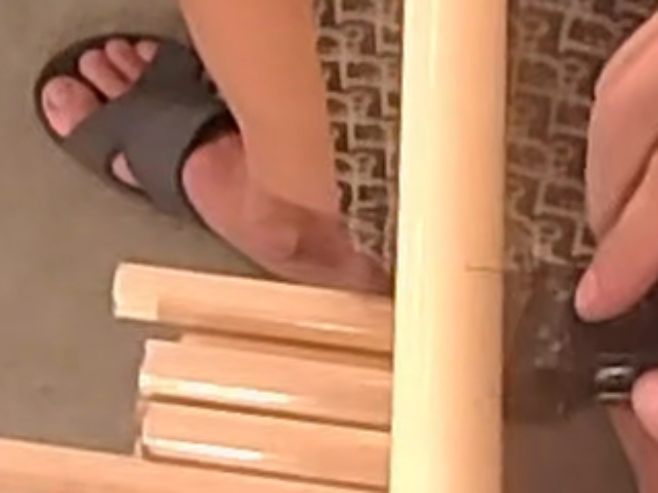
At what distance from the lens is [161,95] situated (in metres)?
0.900

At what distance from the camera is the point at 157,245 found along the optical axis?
909 mm

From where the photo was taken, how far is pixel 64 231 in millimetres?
927

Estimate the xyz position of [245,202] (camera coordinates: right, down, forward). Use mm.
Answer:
(-46, -24, 838)

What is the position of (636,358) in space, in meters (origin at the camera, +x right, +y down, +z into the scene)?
(0.078, 0.029, 0.392)

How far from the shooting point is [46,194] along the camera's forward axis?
36.89 inches

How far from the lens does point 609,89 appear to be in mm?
375

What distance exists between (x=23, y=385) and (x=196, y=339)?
0.179 meters

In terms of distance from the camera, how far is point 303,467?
0.712m

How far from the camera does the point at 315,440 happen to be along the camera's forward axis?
2.345 ft

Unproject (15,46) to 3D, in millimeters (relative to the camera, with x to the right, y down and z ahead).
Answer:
(-197, -126, 958)

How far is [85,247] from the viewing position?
3.020 feet

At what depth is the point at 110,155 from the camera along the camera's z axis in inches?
35.02
